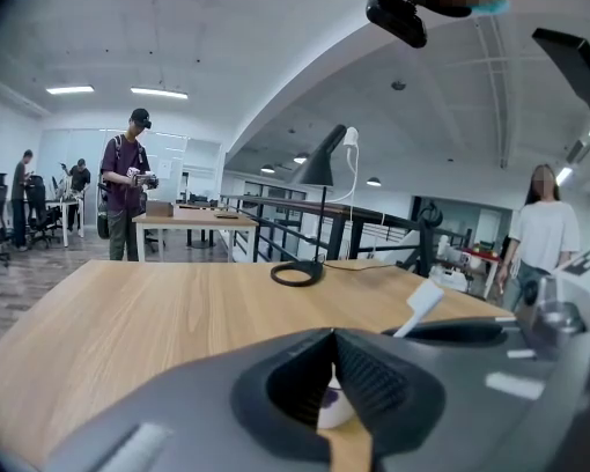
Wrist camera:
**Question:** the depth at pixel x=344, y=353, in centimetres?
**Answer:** 8 centimetres

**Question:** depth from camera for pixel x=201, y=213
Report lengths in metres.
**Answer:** 1.74 metres

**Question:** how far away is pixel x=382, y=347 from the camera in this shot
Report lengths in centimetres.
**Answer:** 6 centimetres

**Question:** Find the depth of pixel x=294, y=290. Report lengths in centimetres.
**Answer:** 44 centimetres

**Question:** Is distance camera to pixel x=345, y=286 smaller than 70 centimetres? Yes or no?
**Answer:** Yes

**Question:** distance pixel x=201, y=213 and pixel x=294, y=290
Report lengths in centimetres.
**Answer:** 166 centimetres

